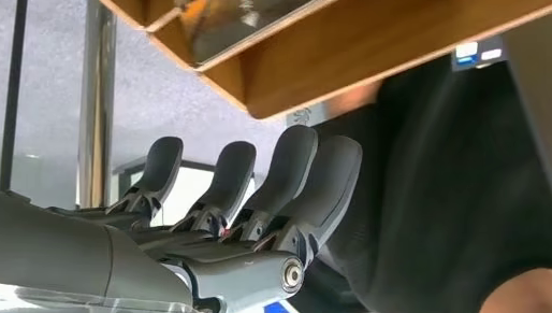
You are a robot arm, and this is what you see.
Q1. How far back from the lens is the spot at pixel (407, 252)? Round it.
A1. 67 centimeters.

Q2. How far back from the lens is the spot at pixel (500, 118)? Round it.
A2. 65 centimeters.

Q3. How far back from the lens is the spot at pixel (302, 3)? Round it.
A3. 13 centimeters.

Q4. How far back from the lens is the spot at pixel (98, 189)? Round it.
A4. 94 centimeters.

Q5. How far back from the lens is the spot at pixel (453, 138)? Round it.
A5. 66 centimeters.

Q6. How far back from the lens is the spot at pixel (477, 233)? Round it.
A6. 64 centimeters.

